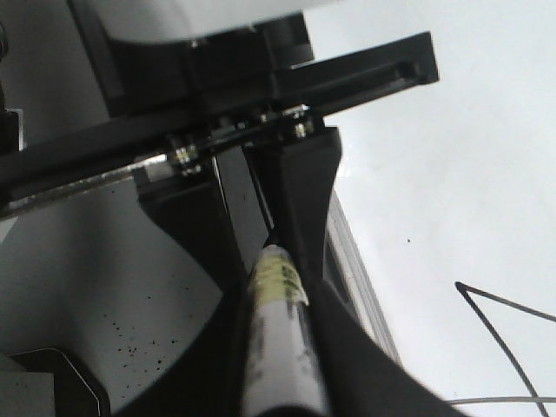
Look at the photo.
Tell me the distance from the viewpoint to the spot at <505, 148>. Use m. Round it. 0.33
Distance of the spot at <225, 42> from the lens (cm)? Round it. 10
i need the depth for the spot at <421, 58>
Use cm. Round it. 14
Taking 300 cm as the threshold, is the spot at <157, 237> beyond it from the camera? no
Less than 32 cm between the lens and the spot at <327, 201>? yes
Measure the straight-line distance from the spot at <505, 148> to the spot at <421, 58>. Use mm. 222
